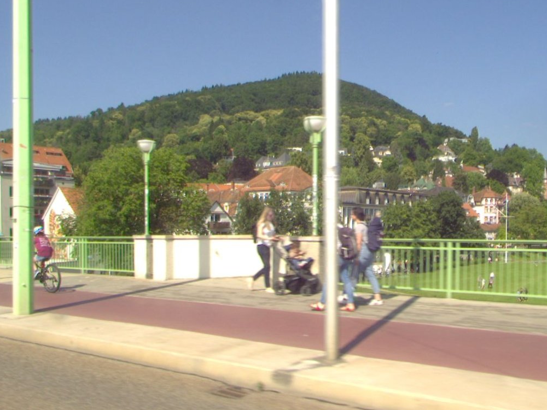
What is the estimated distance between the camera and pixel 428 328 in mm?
6944

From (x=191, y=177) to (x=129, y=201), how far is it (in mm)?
10075

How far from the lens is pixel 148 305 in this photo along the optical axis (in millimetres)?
9603

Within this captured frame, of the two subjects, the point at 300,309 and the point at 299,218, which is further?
the point at 299,218

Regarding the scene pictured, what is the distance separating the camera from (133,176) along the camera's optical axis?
1951 inches

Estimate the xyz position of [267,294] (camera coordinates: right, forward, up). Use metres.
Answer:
(-0.10, 10.69, -1.72)

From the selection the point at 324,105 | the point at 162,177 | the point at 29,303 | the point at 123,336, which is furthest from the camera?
the point at 162,177

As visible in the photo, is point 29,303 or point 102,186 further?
point 102,186

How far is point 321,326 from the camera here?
731 centimetres

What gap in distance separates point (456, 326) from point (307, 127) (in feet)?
18.6

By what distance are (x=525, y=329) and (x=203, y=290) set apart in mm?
6925

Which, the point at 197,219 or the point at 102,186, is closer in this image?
the point at 102,186

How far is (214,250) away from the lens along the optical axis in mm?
14082

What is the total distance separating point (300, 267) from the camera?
10377 millimetres

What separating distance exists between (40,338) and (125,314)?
1.32m

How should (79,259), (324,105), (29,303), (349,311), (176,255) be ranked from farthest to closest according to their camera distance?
(79,259) > (176,255) > (29,303) > (349,311) > (324,105)

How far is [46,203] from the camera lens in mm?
82309

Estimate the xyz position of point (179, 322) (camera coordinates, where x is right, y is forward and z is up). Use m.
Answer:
(-1.35, 7.87, -1.64)

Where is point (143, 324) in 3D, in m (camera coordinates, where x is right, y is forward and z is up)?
(-1.85, 7.83, -1.65)

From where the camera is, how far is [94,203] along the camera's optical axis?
49060 millimetres

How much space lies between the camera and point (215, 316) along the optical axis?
8322mm

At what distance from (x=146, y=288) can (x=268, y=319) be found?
199 inches

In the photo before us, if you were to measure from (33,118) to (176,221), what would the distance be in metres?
42.4
